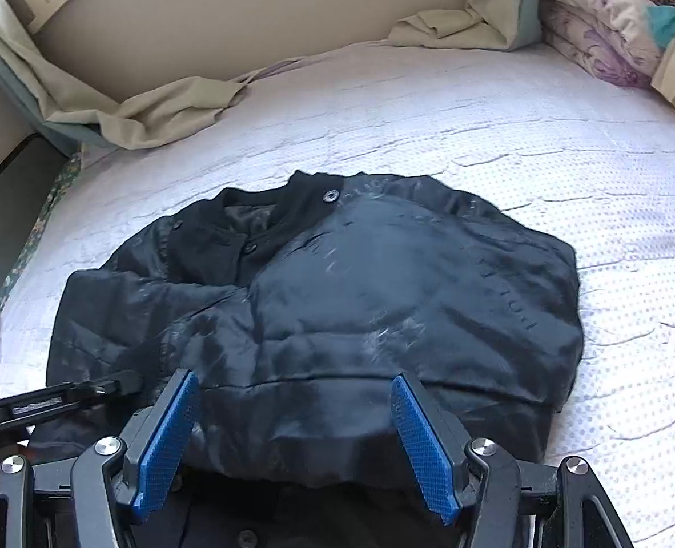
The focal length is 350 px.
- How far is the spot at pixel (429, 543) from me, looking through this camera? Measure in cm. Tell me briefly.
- Relative to the camera, the spot at pixel (429, 543) sits at a depth of 14.4 centimetres.
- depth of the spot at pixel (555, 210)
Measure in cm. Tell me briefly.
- Along the camera's viewing axis, the spot at pixel (555, 210) is 29.6 centimetres out.
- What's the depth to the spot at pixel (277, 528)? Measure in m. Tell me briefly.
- In this image, the depth of the spot at pixel (277, 528) is roughly 0.184 metres.
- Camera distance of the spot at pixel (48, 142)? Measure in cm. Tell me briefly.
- From where the picture was taken, the spot at pixel (48, 142) is about 85.0 centimetres away.
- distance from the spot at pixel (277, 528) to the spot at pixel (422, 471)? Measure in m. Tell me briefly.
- The distance from the spot at pixel (277, 528) to the spot at pixel (422, 471) is 0.168 metres.
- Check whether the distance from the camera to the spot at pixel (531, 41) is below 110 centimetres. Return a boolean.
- true
